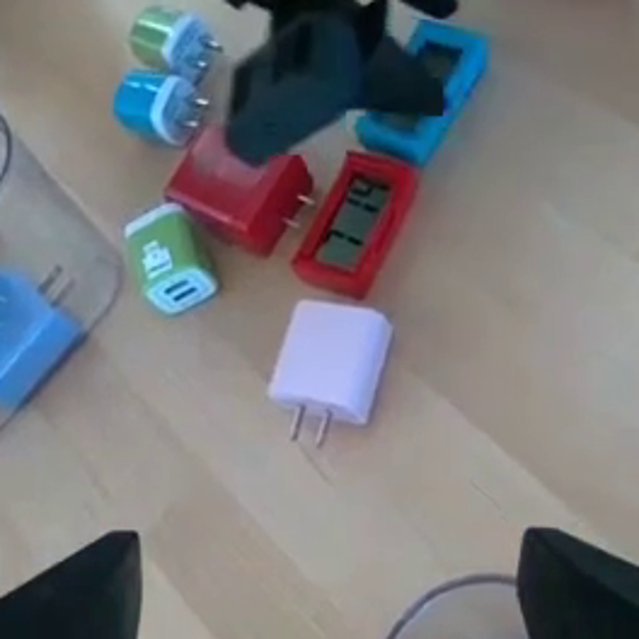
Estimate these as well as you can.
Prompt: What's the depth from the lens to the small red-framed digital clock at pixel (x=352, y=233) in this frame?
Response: roughly 35.5 centimeters

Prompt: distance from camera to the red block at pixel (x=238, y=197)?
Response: roughly 36.8 centimeters

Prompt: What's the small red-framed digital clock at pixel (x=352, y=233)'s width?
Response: roughly 3.7 centimeters

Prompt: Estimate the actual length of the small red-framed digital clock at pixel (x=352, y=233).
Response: roughly 6.6 centimeters

